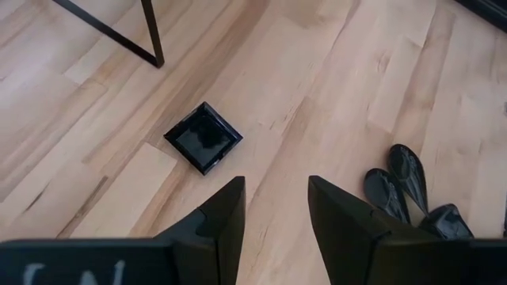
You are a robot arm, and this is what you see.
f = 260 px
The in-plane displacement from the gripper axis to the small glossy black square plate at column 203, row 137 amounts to 7.0 cm left and 3.6 cm down.
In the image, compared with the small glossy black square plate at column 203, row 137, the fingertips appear lower.
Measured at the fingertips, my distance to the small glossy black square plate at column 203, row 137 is 19.7 cm.
